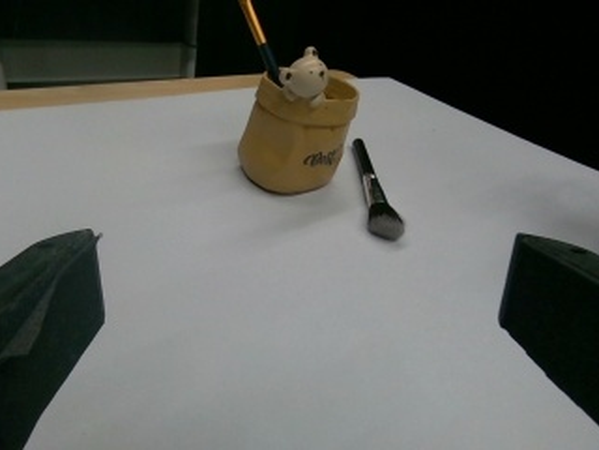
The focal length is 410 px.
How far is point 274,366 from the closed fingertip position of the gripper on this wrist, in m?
0.102

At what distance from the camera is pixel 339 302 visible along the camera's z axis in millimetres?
242

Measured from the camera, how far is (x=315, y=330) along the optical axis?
0.220m

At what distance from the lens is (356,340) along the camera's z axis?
22.2 centimetres

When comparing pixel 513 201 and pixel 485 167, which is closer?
pixel 513 201

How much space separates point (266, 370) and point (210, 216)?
0.122 metres

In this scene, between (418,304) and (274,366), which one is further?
(418,304)

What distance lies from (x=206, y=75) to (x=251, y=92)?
140.8 centimetres

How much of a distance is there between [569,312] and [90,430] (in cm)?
16.2

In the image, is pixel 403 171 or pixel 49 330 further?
pixel 403 171

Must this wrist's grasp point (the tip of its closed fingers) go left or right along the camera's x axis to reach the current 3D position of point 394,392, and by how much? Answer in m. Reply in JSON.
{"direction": "right", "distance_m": 0.047}

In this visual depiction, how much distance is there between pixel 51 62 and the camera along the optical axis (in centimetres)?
142.9

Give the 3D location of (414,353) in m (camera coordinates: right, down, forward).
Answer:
(0.061, 0.069, 0.225)

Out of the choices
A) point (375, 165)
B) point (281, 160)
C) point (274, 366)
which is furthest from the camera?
point (375, 165)

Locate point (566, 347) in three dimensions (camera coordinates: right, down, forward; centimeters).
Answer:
(4.9, 2.2, 7.9)

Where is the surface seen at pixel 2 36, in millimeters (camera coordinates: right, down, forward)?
(-1022, -650, 1301)

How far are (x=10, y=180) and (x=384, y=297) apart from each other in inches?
10.13

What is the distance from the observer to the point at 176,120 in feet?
1.270

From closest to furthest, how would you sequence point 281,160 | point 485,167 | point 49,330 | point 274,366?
1. point 49,330
2. point 274,366
3. point 281,160
4. point 485,167

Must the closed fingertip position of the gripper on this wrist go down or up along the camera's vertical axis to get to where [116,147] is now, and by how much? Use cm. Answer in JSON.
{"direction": "up", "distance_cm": 7.2}

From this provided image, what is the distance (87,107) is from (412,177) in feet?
1.044

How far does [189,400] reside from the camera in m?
0.171

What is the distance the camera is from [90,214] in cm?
24.9

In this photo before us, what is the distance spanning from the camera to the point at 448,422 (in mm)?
196

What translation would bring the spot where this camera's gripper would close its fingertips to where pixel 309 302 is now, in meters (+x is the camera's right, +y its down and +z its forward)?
(0.007, 0.037, 0.122)

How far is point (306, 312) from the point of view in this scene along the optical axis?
0.750 ft

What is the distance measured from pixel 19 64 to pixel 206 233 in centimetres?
157.2
